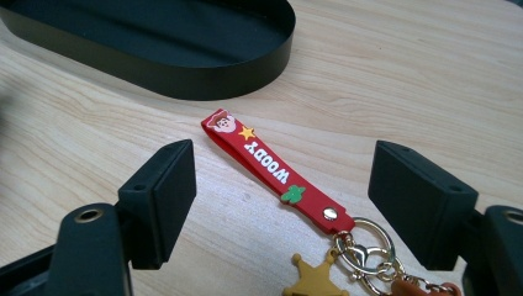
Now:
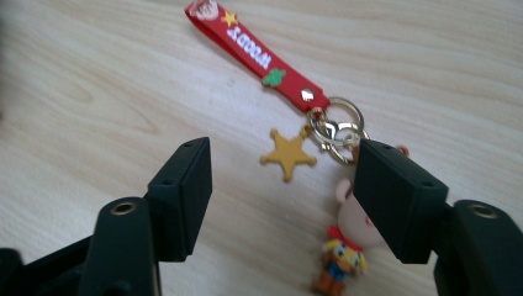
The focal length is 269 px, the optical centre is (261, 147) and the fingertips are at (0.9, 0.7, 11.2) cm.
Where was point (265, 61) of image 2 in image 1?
[283, 176]
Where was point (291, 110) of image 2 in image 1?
[314, 231]
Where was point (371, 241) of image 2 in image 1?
out of view
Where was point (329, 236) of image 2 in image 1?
out of view
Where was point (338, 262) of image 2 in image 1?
out of view
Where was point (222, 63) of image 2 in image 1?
[237, 176]
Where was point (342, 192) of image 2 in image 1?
out of view
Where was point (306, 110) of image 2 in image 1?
[330, 232]
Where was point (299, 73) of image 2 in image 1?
[319, 190]
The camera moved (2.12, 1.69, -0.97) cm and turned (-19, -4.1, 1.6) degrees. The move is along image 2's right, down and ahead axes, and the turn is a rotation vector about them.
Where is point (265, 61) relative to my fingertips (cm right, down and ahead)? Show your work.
Same point in image 1: (283, 176)
Lens distortion: small
Corrected for the turn = (283, 176) rotated by (19, 4.1, -1.6) degrees = (303, 85)
Disparity in x = 303 - 265 = 38 px
Pixels from centre = 303 - 261 = 42 px
Depth = (focal length · move right - pixels from centre · move ahead) / disparity = (269 · 2.12 - 42 · (-0.97)) / 38 = (570.28 - (-40.74)) / 38 = 611.02 / 38 = 16.1 cm
Right of the camera = (x - centre x) · depth / focal length = (265 - 261) · 16.1 / 269 = 0.2 cm
Down from the camera = (y - centre y) · depth / focal length = (61 - 147) · 16.1 / 269 = -5.1 cm
Offset = (right, down, depth) - fingertips = (0.2, -5.1, 16.1) - (0.9, 0.7, 11.2) = (-0.7, -5.8, 4.9) cm
Between the fingers? no
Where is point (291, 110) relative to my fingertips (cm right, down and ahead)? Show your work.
Same point in image 1: (314, 231)
Lens distortion: small
Corrected for the turn = (314, 231) rotated by (19, 4.1, -1.6) degrees = (333, 138)
Disparity in x = 333 - 291 = 42 px
Pixels from centre = 333 - 261 = 72 px
Depth = (focal length · move right - pixels from centre · move ahead) / disparity = (269 · 2.12 - 72 · (-0.97)) / 42 = (570.28 - (-69.84)) / 42 = 640.12 / 42 = 15.2 cm
Right of the camera = (x - centre x) · depth / focal length = (291 - 261) · 15.2 / 269 = 1.7 cm
Down from the camera = (y - centre y) · depth / focal length = (110 - 147) · 15.2 / 269 = -2.1 cm
Offset = (right, down, depth) - fingertips = (1.7, -2.1, 15.2) - (0.9, 0.7, 11.2) = (0.8, -2.8, 4.0) cm
Between the fingers? no
